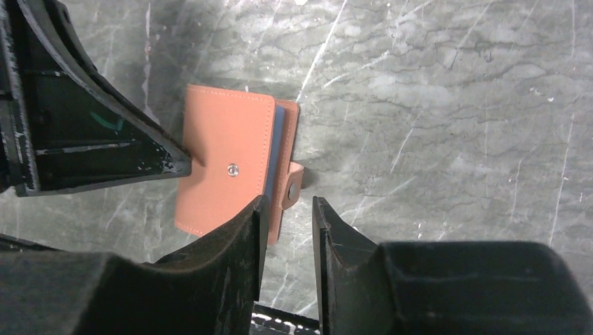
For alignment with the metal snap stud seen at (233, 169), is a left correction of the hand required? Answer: Yes
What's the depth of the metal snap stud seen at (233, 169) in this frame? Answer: Close to 20 cm.
